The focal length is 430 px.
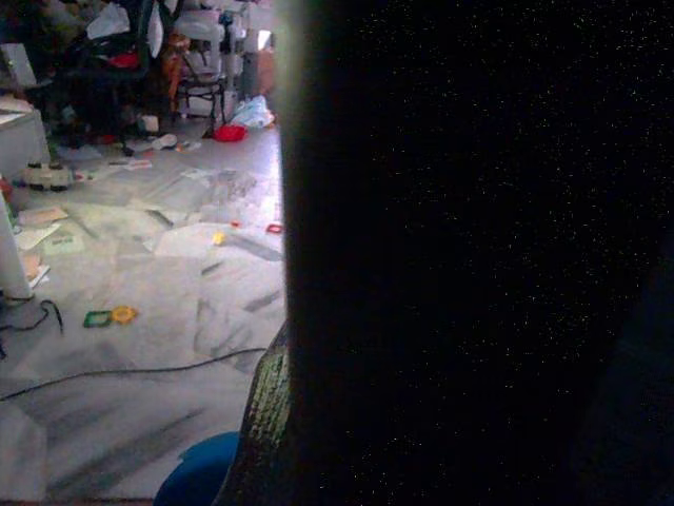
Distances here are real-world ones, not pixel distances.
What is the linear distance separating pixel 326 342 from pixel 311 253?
0.012 m

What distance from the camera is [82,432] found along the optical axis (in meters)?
0.956

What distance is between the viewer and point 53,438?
37.03 inches

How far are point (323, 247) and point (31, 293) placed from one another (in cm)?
155.7

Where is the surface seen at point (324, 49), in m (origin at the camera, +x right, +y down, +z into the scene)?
(-0.001, -0.023, 0.049)

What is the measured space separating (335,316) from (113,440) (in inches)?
43.49

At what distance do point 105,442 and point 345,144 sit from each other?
1.119 metres

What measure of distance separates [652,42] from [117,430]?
1.150 metres

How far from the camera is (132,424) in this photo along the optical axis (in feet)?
3.226

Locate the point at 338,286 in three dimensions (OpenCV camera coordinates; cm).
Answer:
(0.0, 0.5, 5.4)

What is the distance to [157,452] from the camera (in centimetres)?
93.1

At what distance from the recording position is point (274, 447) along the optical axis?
6.4cm

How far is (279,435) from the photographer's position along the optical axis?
64 mm

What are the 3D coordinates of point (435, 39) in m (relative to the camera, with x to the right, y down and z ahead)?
(0.011, -0.024, 0.049)

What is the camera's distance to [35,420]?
971mm

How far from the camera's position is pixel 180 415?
1.012 metres

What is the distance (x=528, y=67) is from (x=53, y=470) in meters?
1.141

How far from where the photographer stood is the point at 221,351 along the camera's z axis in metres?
1.202
